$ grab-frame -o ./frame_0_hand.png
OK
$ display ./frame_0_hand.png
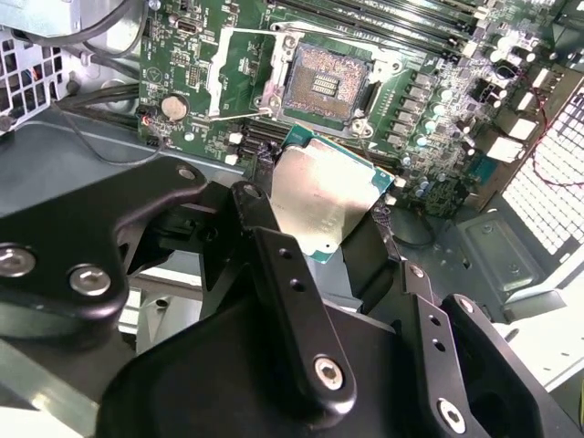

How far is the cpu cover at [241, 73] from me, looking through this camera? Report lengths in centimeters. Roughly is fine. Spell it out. Twenty-eight centimetres
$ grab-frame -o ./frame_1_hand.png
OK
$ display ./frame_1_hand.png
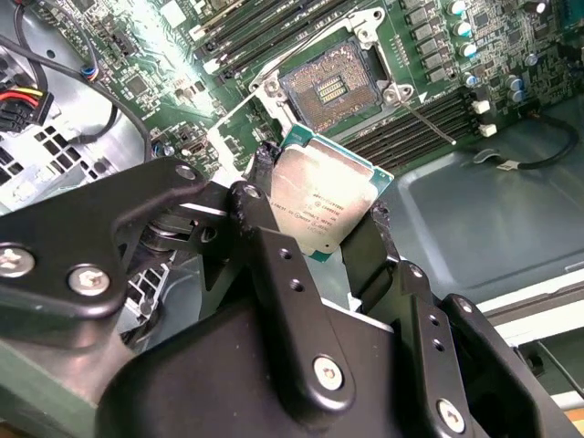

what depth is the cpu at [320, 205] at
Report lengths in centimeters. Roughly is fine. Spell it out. Fifteen centimetres
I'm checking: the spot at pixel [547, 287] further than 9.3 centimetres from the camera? Yes
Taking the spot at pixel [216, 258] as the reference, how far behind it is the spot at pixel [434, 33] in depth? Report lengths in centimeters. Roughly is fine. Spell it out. Twelve centimetres
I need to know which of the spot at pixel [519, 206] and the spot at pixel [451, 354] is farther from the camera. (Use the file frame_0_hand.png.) The spot at pixel [519, 206]
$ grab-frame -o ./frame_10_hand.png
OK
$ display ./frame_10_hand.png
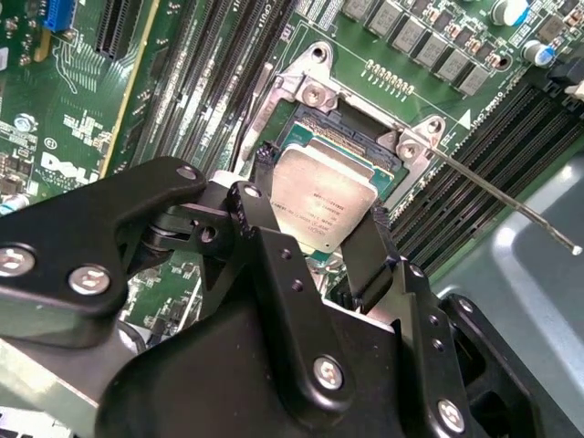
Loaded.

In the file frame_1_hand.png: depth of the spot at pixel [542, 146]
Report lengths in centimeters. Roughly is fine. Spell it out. Twenty-four centimetres
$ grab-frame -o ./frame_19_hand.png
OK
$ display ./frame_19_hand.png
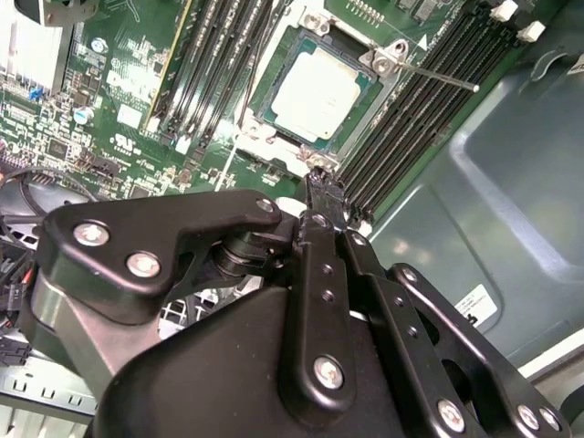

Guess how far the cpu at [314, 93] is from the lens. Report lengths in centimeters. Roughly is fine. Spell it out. Twenty-one centimetres
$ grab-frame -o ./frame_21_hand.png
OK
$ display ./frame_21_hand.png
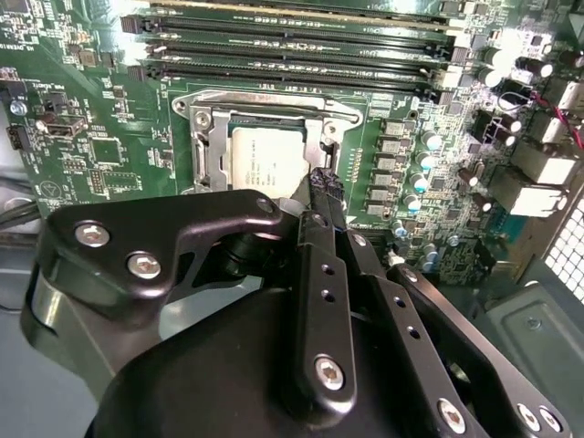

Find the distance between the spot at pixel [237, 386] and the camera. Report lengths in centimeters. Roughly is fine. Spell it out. Six centimetres
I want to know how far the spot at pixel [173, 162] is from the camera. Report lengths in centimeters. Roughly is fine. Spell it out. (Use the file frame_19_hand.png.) Twenty-four centimetres
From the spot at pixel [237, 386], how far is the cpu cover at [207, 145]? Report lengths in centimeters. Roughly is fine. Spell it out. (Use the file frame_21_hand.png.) Sixteen centimetres
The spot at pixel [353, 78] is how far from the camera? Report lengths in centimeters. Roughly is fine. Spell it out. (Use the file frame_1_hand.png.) Twenty-five centimetres
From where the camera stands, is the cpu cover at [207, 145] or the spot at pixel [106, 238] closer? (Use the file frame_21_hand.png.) The spot at pixel [106, 238]
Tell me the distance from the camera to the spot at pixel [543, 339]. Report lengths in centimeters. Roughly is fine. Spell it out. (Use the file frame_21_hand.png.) Eighteen centimetres
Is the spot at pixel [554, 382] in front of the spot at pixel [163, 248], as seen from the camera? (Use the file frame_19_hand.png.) No
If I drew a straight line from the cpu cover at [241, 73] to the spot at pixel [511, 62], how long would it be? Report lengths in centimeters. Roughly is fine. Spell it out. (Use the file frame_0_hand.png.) Twenty-one centimetres
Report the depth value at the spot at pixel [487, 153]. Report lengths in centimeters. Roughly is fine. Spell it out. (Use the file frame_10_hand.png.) Fifteen centimetres
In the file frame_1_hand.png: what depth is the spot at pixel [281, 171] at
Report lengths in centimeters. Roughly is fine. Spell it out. Fourteen centimetres
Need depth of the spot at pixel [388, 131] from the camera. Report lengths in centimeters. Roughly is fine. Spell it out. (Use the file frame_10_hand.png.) Fifteen centimetres
